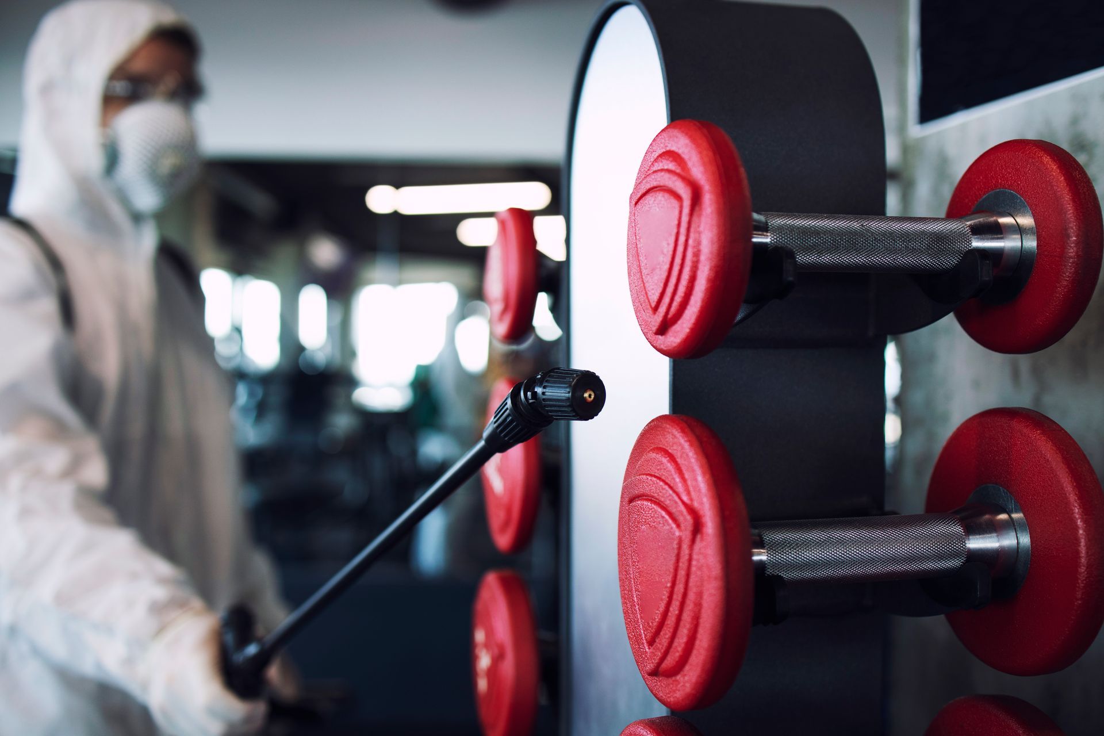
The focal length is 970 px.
**How far off is the white respirator mask from whoever took this picture?
1) 19.8 cm
2) 62.4 cm
3) 110.7 cm
4) 35.1 cm**
3

**What distance is the fluorescent light strip at pixel <457, 199> from the camera at?
1) 477.9 cm
2) 232.6 cm**
1

**Which is at less depth: the chrome knurled dumbbell handle at pixel <889, 241> or the red dumbbell at pixel <510, 486>?
1) the chrome knurled dumbbell handle
2) the red dumbbell**
1

**depth from camera for the red rubber dumbbell head at pixel <683, 563>
1) 31.5 cm
2) 50.7 cm**
2

**What depth would a depth sensor at the camera report for the point at <319, 273>?
1) 126.1 cm
2) 264.3 cm
3) 554.0 cm**
3

